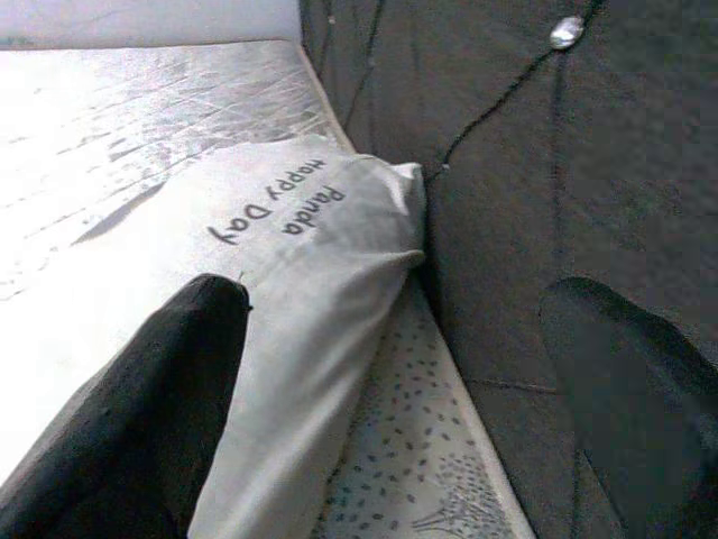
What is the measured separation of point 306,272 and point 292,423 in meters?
0.118

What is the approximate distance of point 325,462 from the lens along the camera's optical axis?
0.318m

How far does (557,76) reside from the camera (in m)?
0.275

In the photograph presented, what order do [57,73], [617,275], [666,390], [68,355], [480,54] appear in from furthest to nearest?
1. [57,73]
2. [480,54]
3. [68,355]
4. [617,275]
5. [666,390]

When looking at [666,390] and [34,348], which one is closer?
[666,390]

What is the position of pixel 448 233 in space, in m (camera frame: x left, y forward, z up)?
(-0.089, 0.459, 0.032)

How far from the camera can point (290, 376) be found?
0.314 metres

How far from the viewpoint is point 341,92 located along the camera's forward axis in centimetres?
82.3

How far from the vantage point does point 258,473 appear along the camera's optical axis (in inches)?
10.66

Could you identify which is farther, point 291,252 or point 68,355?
point 291,252

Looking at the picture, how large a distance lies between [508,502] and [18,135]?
96.0 cm

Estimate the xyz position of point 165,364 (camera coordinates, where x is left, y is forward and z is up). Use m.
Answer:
(0.028, 0.066, -0.014)

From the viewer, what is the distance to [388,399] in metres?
0.452

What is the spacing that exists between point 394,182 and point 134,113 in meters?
0.660

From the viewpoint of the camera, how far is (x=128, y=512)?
0.057m

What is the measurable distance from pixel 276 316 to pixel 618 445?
27.4cm

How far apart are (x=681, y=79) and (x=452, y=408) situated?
336 millimetres

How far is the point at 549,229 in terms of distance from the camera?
0.985ft

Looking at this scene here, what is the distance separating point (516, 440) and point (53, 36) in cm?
134.9

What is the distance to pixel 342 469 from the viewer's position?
0.402 m

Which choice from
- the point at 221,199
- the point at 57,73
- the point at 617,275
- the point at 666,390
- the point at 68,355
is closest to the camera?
the point at 666,390

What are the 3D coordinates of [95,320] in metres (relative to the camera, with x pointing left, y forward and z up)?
(0.183, 0.317, -0.038)

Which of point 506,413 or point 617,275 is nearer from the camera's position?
point 617,275
